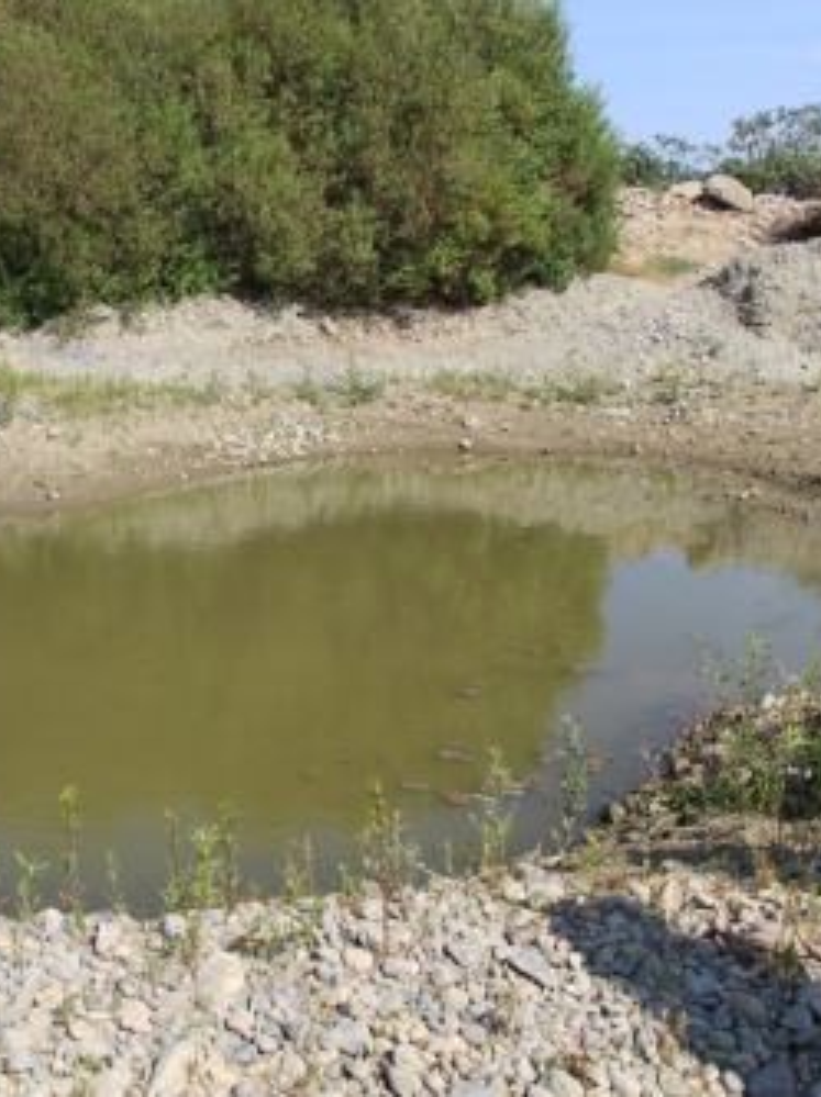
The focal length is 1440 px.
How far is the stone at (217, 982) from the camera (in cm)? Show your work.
Edge pixels: (220, 952), (220, 1012)
True span ~ 27.1 cm
Span in pixels = 1012 - 952 = 60 px
Depth = focal length * true span / span in pixels = 1440 * 27.1 / 60 = 650.4 cm
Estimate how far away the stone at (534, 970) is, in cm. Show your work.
Edge pixels: (504, 950), (558, 983)
True span ~ 27.8 cm
Span in pixels = sqrt((558 - 504)**2 + (983 - 950)**2) = 63 px
Depth = focal length * true span / span in pixels = 1440 * 27.8 / 63 = 635.4 cm
